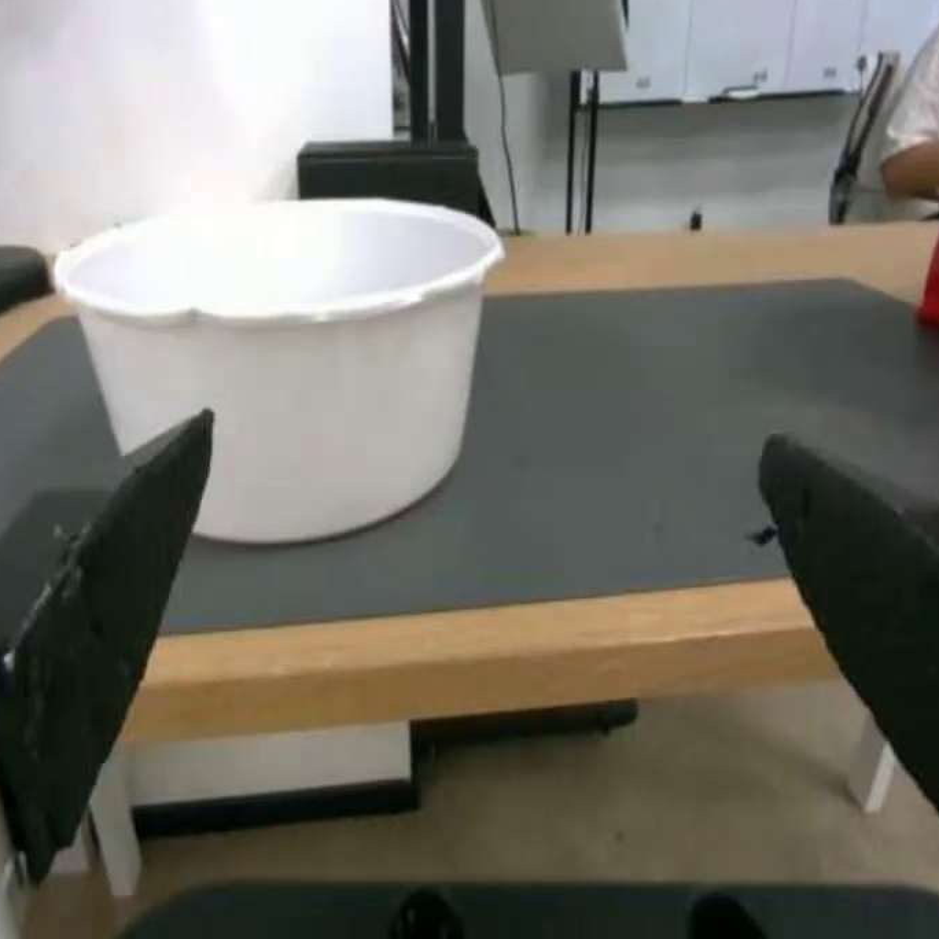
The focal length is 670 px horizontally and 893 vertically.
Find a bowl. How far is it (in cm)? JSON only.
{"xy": [287, 364], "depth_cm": 29.1}
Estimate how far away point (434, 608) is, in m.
0.299
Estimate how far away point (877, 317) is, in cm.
59.3
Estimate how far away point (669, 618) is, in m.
0.296
